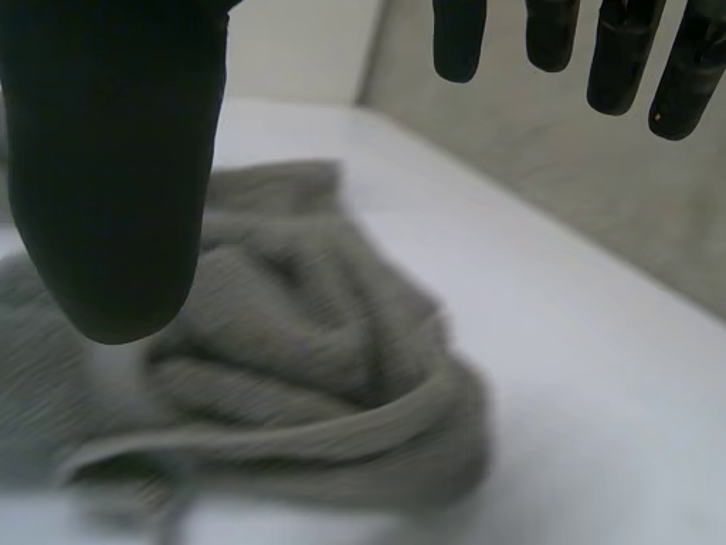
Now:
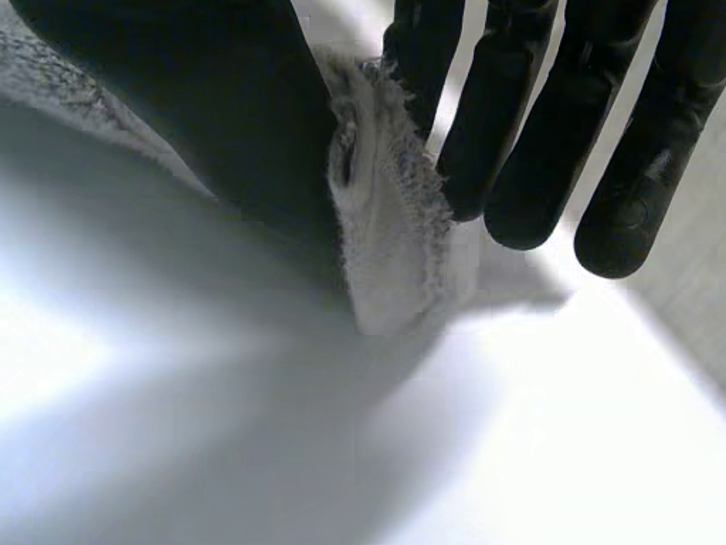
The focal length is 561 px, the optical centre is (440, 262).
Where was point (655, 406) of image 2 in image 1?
out of view
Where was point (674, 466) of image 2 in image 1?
out of view
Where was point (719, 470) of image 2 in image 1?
out of view
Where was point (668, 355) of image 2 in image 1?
out of view
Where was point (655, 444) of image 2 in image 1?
out of view
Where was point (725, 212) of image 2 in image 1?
out of view
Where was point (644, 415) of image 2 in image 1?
out of view
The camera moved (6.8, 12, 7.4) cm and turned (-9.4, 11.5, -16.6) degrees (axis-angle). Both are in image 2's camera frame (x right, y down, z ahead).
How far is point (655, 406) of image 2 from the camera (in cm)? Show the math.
Same point in image 1: out of view, so can't triangulate
Depth ≈ 48.2 cm
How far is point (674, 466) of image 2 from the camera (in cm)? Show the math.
Same point in image 1: out of view, so can't triangulate
Depth ≈ 44.3 cm
